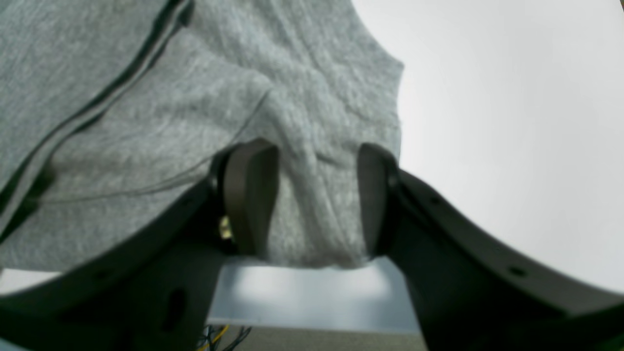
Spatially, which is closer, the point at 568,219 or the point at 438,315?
the point at 438,315

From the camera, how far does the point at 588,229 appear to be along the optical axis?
0.131 m

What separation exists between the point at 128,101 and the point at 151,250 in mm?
93

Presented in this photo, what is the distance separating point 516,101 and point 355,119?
8.9cm

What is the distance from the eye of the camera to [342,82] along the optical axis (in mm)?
119

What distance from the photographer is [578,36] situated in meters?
0.137

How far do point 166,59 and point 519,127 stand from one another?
0.177 m

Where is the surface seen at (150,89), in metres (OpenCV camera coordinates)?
(-0.076, -0.040, 0.123)

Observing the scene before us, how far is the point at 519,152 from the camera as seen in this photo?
13.5cm

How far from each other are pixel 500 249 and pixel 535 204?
0.101 m

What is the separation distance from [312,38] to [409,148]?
71 mm

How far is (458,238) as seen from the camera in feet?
0.205

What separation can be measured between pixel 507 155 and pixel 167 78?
17.0 centimetres

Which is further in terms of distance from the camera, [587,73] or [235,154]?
[587,73]

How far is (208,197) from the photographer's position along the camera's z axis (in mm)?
83

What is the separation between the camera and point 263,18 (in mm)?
125

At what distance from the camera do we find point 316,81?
0.387 ft

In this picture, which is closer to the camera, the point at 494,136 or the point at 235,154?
the point at 235,154

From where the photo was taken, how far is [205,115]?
12.1 cm

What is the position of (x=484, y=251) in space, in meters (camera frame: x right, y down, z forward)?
(0.037, 0.017, 0.058)

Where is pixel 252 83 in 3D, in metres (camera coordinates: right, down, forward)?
(-0.027, -0.041, 0.118)
